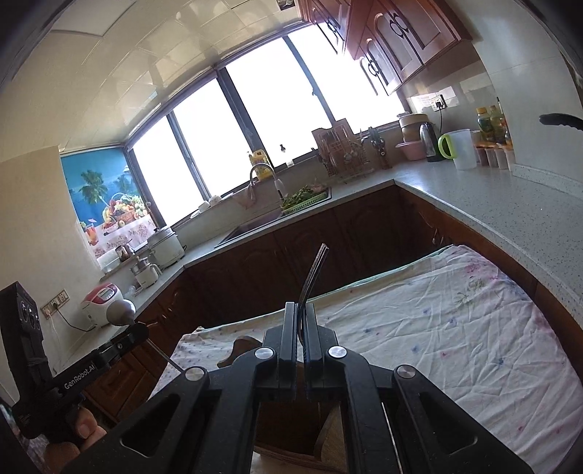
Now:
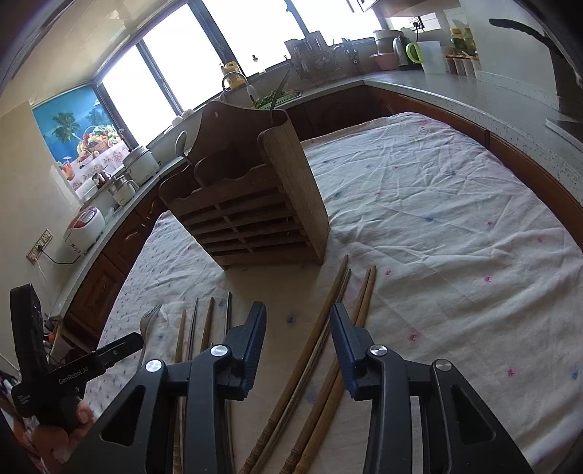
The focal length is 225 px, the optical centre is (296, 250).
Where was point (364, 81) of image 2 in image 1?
[395, 181]
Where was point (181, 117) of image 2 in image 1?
[208, 203]
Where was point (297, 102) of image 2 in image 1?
[326, 206]
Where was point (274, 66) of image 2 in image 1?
[301, 158]
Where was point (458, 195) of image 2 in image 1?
[500, 396]
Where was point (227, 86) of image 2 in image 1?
[254, 176]
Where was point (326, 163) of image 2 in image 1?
[368, 334]
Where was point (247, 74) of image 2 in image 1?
[274, 164]
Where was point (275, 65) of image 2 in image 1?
[302, 156]
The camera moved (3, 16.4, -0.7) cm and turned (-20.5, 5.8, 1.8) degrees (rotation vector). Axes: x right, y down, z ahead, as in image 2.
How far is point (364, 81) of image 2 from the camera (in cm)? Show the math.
Same point in image 1: (395, 181)
Lens distortion: too large to triangulate
Depth by eye ≈ 86.0 cm
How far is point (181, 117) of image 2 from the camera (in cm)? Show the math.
Same point in image 1: (208, 203)
Lens distortion: too large to triangulate
Depth by eye ≈ 155.1 cm
